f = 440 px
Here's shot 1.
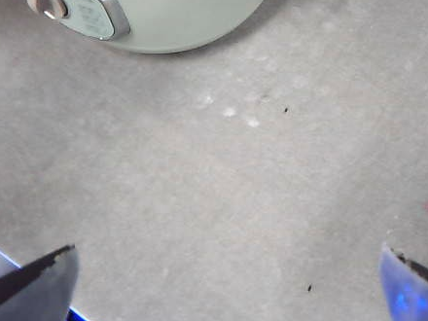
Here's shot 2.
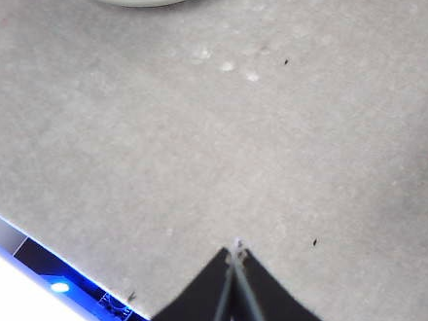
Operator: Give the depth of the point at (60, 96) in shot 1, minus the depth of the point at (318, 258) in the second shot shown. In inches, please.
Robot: 2.3 inches
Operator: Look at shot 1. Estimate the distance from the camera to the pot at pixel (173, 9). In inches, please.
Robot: 14.0 inches
